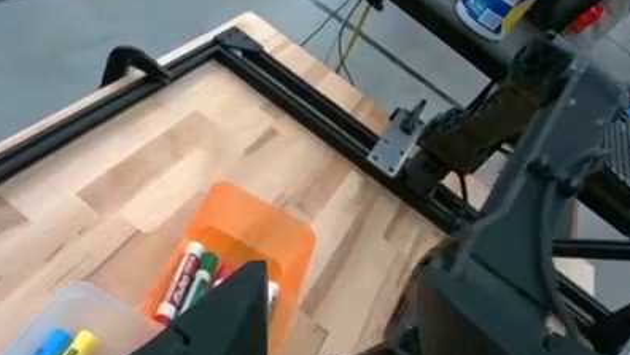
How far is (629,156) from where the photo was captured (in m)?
1.07

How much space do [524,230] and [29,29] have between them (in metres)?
2.00

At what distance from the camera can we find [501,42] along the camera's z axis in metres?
0.98

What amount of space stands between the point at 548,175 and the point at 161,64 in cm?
53.1

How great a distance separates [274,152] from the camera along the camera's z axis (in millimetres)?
723

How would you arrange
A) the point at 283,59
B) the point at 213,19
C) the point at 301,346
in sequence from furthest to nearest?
the point at 213,19, the point at 283,59, the point at 301,346

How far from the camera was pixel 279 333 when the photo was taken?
539mm

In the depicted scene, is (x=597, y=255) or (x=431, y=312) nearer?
(x=431, y=312)

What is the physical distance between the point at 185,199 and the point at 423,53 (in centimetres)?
279.6

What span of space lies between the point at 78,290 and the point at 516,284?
381 millimetres

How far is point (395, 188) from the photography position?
77.7cm

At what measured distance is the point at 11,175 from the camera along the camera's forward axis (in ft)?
1.68

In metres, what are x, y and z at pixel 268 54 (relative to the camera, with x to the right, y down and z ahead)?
(-0.077, -0.198, 0.843)

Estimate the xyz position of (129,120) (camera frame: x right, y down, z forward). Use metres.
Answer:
(-0.231, -0.071, 0.636)

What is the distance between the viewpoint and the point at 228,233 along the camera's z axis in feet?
1.95

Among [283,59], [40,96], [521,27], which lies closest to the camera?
[283,59]

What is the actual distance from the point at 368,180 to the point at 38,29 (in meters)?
1.63

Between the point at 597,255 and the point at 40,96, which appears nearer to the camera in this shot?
the point at 597,255

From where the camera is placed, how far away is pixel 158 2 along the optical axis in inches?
90.66

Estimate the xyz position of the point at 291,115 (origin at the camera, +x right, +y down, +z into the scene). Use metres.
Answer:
(-0.036, -0.094, 0.793)

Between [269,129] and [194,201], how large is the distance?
19.0 centimetres

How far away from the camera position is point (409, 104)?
2710 mm

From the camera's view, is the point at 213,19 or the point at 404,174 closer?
the point at 404,174
